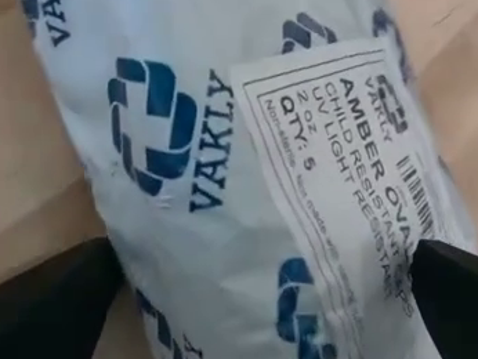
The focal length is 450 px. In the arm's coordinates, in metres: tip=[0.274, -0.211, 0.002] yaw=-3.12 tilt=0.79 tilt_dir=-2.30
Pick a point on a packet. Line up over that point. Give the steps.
Packet: pixel (231, 160)
Spot straight below the gripper: (262, 255)
Gap right in the image ≈ -0.028 m
Gap up in the image ≈ 0.015 m
Image right, in the arm's axes = (cos(yaw), sin(yaw)) = (cos(-3.12), sin(-3.12)) = (-1.000, -0.022)
Image up, in the arm's axes = (-sin(yaw), cos(yaw)) = (0.022, -1.000)
Move = gap right · image right + gap up · image up = -0.028 · (-1.000, -0.022) + 0.015 · (0.022, -1.000) = (0.028, -0.014) m
New position = tip + move = (0.274, -0.211) + (0.028, -0.014) = (0.302, -0.225) m
Length of the move = √(0.028² + (-0.014)²) = 0.031 m
Lined up before moving (within 0.02 m)? 0.031 ≥ 0.02, so no
